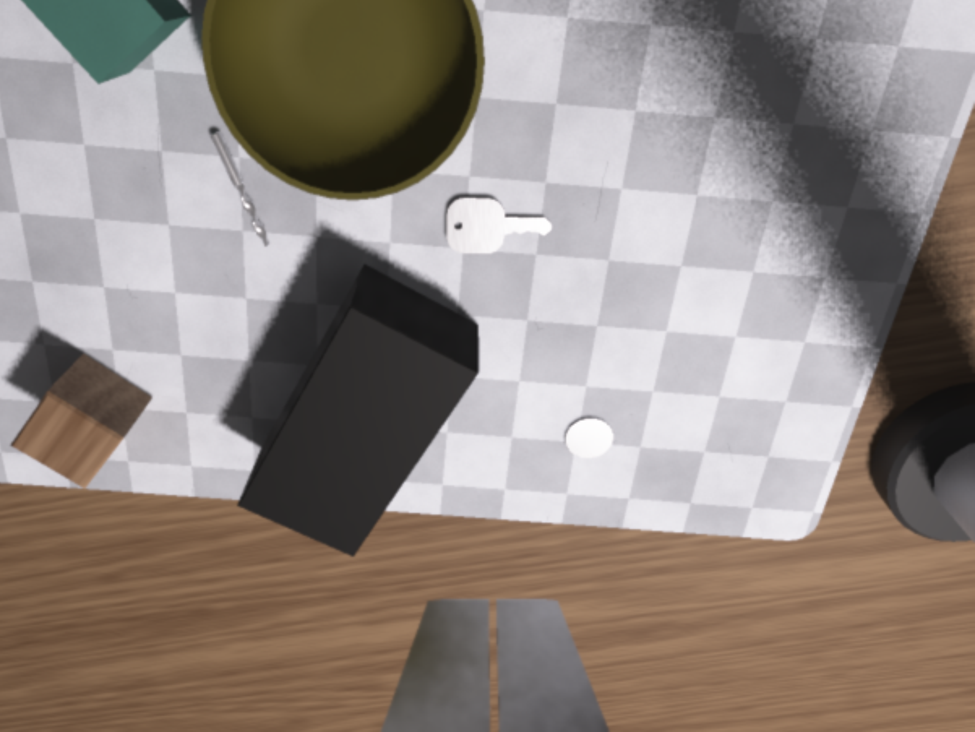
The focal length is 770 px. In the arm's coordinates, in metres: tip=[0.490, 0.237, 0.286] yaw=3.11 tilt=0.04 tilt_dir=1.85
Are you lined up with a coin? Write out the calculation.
Coin: at (589, 437)
Where the gripper would land: (477, 137)
Error right in the image ≈ 0.056 m
Error up in the image ≈ -0.159 m
Image right, in the arm's axes = (cos(yaw), sin(yaw)) = (cos(3.11), sin(3.11)) = (-1.000, 0.032)
Image up, in the arm's axes = (-sin(yaw), cos(yaw)) = (-0.032, -1.000)
Move = error right · image right + error up · image up = 0.056 · (-1.000, 0.032) + (-0.159) · (-0.032, -1.000) = (-0.051, 0.161) m
Goal = tip + move = (0.490, 0.237) + (-0.051, 0.161) = (0.439, 0.398) m
Distance to move = √((-0.051)² + 0.161²) = 0.169 m
Lined up (within 0.02 m)? 0.169 ≥ 0.02, so no
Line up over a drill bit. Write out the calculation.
Drill bit: at (237, 184)
Where the gripper would land: (477, 137)
Error right in the image ≈ -0.109 m
Error up in the image ≈ -0.016 m
Image right, in the arm's axes = (cos(yaw), sin(yaw)) = (cos(3.11), sin(3.11)) = (-1.000, 0.032)
Image up, in the arm's axes = (-sin(yaw), cos(yaw)) = (-0.032, -1.000)
Move = error right · image right + error up · image up = -0.109 · (-1.000, 0.032) + (-0.016) · (-0.032, -1.000) = (0.110, 0.013) m
Goal = tip + move = (0.490, 0.237) + (0.110, 0.013) = (0.600, 0.250) m
Distance to move = √(0.110² + 0.013²) = 0.111 m
Already lined up (within 0.02 m)? 0.111 ≥ 0.02, so no
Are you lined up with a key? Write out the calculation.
Key: at (485, 224)
Where the gripper would land: (477, 137)
Error right in the image ≈ 0.003 m
Error up in the image ≈ -0.039 m
Image right, in the arm's axes = (cos(yaw), sin(yaw)) = (cos(3.11), sin(3.11)) = (-1.000, 0.032)
Image up, in the arm's axes = (-sin(yaw), cos(yaw)) = (-0.032, -1.000)
Move = error right · image right + error up · image up = 0.003 · (-1.000, 0.032) + (-0.039) · (-0.032, -1.000) = (-0.002, 0.039) m
Goal = tip + move = (0.490, 0.237) + (-0.002, 0.039) = (0.488, 0.276) m
Distance to move = √((-0.002)² + 0.039²) = 0.039 m
Lined up (within 0.02 m)? 0.039 ≥ 0.02, so no
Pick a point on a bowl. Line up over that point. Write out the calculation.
Bowl: at (344, 65)
Where the gripper would land: (477, 137)
Error right in the image ≈ -0.055 m
Error up in the image ≈ 0.033 m
Image right, in the arm's axes = (cos(yaw), sin(yaw)) = (cos(3.11), sin(3.11)) = (-1.000, 0.032)
Image up, in the arm's axes = (-sin(yaw), cos(yaw)) = (-0.032, -1.000)
Move = error right · image right + error up · image up = -0.055 · (-1.000, 0.032) + 0.033 · (-0.032, -1.000) = (0.054, -0.035) m
Goal = tip + move = (0.490, 0.237) + (0.054, -0.035) = (0.544, 0.202) m
Distance to move = √(0.054² + (-0.035)²) = 0.064 m
Already lined up (within 0.02 m)? 0.064 ≥ 0.02, so no
